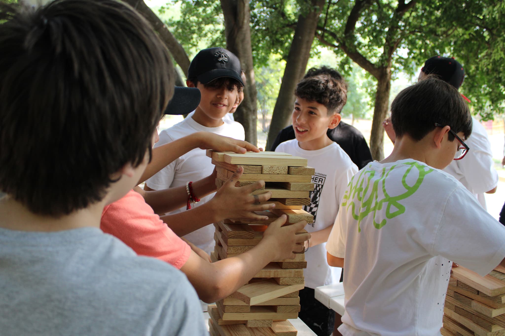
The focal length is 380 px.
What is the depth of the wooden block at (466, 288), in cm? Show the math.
Edges: (456, 282), (478, 292)
True size ≈ 13.4 cm
Apparent size = sqrt((478 - 456)^2 + (292 - 282)^2) = 24 px
Depth = focal length * true size / apparent size = 380 * 13.4 / 24 = 212.2 cm
